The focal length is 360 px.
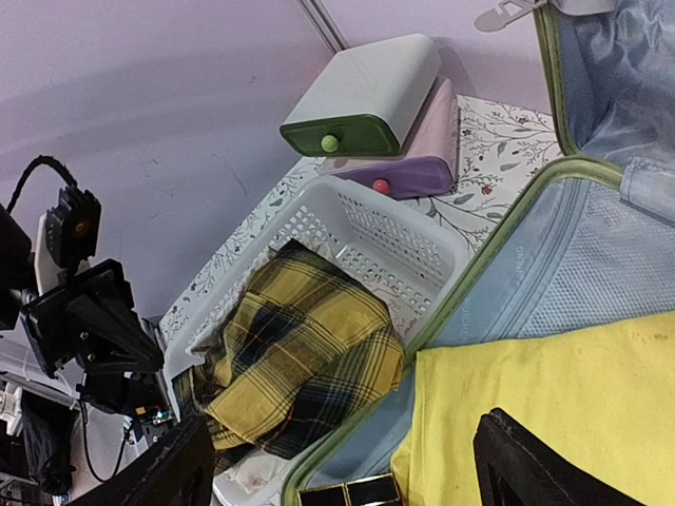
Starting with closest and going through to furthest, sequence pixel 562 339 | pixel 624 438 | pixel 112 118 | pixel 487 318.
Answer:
pixel 624 438
pixel 562 339
pixel 487 318
pixel 112 118

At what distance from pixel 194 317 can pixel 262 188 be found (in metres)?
0.392

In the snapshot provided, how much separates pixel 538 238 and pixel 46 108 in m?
0.729

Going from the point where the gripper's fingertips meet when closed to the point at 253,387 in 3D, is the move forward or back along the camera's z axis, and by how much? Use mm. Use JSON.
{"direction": "forward", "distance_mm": 137}

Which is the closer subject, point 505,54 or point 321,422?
point 321,422

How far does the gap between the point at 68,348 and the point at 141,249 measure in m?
0.499

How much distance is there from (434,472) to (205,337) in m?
0.327

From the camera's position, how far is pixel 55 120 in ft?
1.504

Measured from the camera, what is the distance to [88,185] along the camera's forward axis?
544mm

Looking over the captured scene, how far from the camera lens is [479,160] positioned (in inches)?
18.89

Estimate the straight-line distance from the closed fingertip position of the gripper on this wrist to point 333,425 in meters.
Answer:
0.126

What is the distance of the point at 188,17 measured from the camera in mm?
512

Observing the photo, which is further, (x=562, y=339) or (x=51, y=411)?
(x=51, y=411)

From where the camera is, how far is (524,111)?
483mm

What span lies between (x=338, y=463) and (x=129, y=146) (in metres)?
0.611

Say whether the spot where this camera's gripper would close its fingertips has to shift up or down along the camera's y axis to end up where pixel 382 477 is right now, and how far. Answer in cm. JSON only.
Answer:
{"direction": "down", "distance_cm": 11.4}

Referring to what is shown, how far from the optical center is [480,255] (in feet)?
0.899

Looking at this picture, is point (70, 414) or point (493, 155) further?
point (70, 414)

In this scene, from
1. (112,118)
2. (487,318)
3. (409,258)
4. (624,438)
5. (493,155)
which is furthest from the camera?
(112,118)

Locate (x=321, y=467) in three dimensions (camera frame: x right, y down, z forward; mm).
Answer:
(-15, 177, 259)

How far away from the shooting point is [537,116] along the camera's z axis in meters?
0.464

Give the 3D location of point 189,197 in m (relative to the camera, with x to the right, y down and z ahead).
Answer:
(-0.304, -0.108, 0.680)

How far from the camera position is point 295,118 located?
1.639 feet

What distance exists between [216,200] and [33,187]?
0.382 meters

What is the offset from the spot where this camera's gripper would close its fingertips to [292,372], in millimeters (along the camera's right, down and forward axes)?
(-33, 30, 141)

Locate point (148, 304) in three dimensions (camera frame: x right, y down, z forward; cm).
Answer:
(-42.7, 11.8, 72.0)

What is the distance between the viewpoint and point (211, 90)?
606 millimetres
